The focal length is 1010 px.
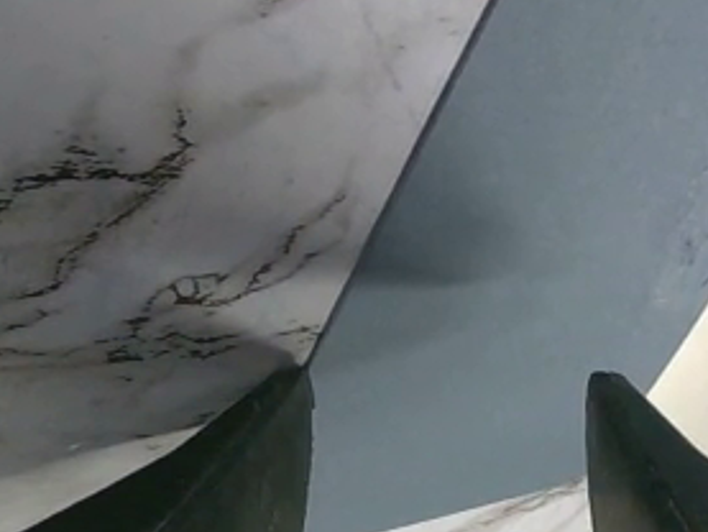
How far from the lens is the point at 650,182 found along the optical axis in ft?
0.52

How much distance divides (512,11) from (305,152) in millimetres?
29

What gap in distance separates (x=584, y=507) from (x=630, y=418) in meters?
0.17

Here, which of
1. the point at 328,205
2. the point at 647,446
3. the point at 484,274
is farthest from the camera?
the point at 484,274

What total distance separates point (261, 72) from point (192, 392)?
0.178ft

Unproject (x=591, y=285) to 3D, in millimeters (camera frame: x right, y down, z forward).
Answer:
(42, 3, 175)

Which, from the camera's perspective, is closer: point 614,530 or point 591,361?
point 614,530

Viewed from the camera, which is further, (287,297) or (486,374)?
(486,374)

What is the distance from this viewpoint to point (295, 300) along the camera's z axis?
138 millimetres

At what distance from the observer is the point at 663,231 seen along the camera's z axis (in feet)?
0.56

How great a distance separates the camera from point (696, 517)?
8.6 centimetres

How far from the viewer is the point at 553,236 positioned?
0.513 ft

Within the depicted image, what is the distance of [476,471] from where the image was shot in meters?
0.21

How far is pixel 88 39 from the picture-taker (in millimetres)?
94

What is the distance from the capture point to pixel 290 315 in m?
0.14

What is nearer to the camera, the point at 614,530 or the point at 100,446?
the point at 614,530

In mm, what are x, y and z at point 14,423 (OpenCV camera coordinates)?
(-41, 19, 130)

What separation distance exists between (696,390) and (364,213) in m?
0.15

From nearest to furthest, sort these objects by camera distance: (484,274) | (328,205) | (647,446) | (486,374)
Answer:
(647,446) → (328,205) → (484,274) → (486,374)

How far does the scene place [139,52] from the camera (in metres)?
0.10

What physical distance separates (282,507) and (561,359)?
8.3 cm

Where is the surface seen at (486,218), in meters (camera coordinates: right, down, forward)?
(0.019, -0.007, 0.144)

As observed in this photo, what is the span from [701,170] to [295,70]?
0.279 ft
